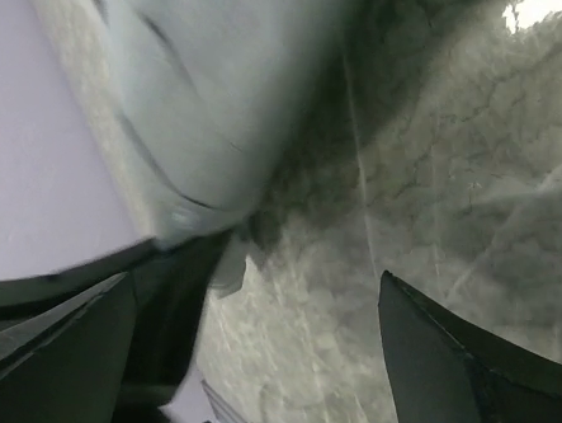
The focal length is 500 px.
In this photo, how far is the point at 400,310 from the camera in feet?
0.405

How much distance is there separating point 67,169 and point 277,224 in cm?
61.7

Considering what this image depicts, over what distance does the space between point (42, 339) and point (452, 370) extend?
2.99 inches

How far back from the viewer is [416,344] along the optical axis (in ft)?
0.357

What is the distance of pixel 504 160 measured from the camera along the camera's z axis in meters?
0.122

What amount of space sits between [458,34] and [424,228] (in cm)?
6.1

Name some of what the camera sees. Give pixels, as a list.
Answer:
- grey shirt (212, 76)

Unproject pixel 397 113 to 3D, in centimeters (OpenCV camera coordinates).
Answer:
(3.4, -2.9, 14.9)

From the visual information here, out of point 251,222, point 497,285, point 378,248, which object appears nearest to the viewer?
point 497,285

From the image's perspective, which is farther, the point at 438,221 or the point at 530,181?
the point at 438,221

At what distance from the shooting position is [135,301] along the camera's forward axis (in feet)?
0.491

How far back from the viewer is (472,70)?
0.120m

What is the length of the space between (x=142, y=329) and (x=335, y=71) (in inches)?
5.01

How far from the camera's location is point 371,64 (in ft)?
0.493

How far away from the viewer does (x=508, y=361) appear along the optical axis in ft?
0.272

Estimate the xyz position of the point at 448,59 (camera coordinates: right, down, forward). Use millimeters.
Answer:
(41, -38, 125)

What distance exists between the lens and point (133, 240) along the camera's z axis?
805mm

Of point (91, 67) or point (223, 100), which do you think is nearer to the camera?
point (223, 100)
